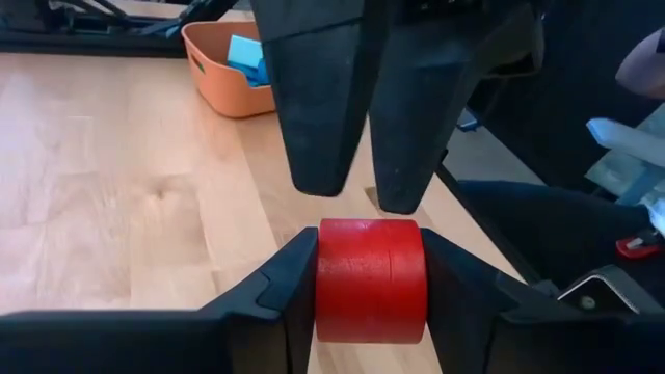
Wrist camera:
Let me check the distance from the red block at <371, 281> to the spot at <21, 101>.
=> 367 millimeters.
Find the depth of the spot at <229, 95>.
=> 321 millimeters.
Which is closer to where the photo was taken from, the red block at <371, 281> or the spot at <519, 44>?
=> The red block at <371, 281>.
